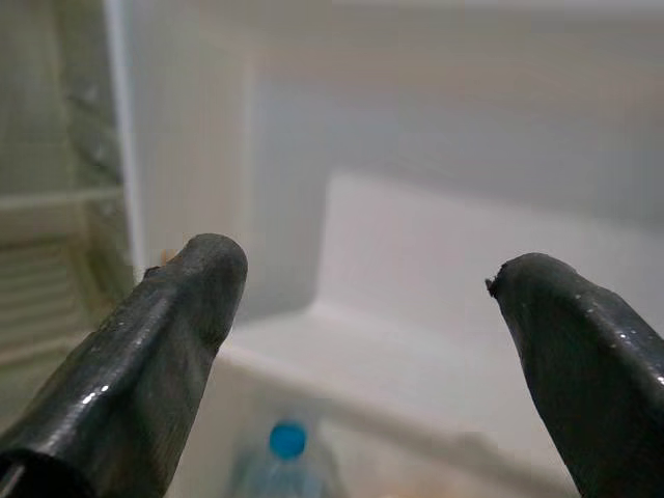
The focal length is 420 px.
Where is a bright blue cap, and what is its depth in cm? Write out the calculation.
Location: (288, 435)
Opposite edges: (270, 440), (305, 440)
Apparent size = 305 - 270 = 35 px
Actual size ≈ 2.8 cm
Distance = focal length × actual size / apparent size = 420 × 2.8 / 35 = 33.6 cm
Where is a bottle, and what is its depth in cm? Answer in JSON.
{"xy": [275, 471], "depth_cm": 33.7}
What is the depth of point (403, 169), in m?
0.241
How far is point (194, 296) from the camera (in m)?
0.075
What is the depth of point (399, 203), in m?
0.249
